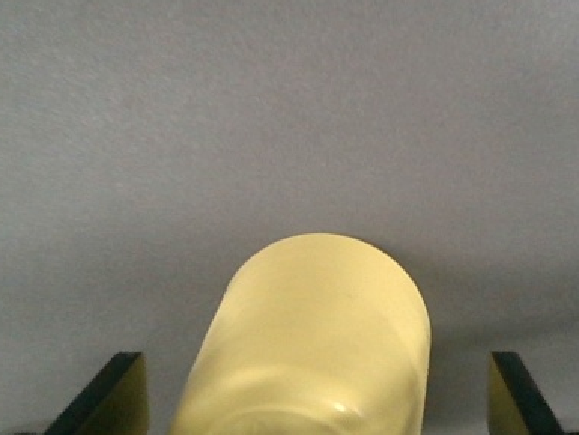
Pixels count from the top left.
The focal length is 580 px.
Prompt: Is the distance from the camera to the point at column 17, row 410 greater than the distance to the point at column 393, row 291? (yes/no)
Response: yes

Prompt: Find the distance between the point at column 454, row 283 and the camera. Report lengths in inches. Leave out the unit.
Response: 7.9

Prompt: distance camera the point at column 280, row 184
Report lengths in inches. Leave out the unit.
Response: 7.9

Prompt: What's the distance to the point at column 224, row 161 from the camera position, in inches? Leave out the unit.
Response: 7.9

Prompt: Distance from camera to the point at column 358, row 217: does it exceed 10 inches? (yes/no)
Response: no

Prompt: What's the camera's distance to the point at column 57, row 291, in inches? Leave out the unit.
Response: 8.6

